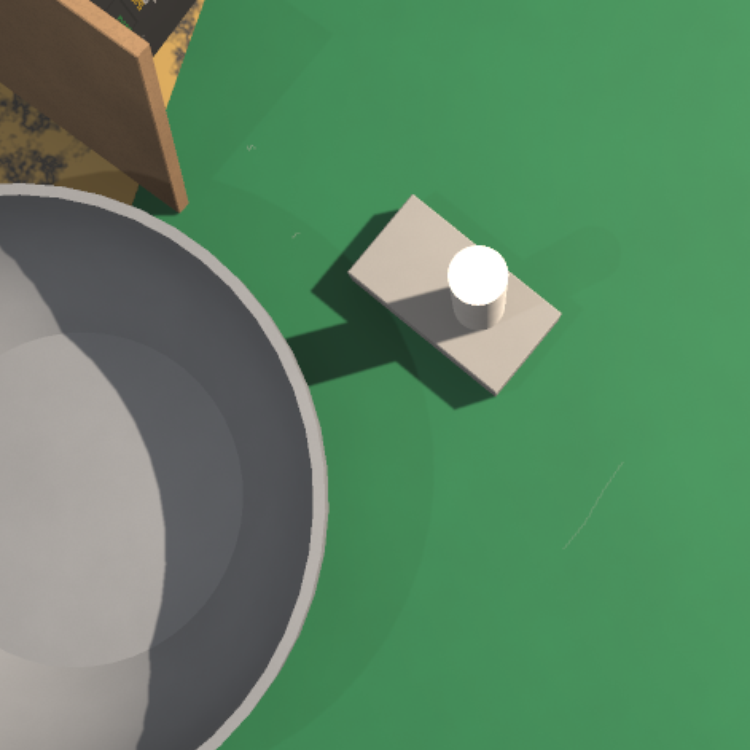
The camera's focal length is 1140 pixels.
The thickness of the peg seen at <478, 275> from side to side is 2.1 centimetres.
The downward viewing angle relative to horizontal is 83 degrees.
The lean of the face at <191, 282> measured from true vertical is 27 degrees.
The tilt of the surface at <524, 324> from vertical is 90 degrees.
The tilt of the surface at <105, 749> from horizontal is 58 degrees.
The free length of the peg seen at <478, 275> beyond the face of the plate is 6.8 centimetres.
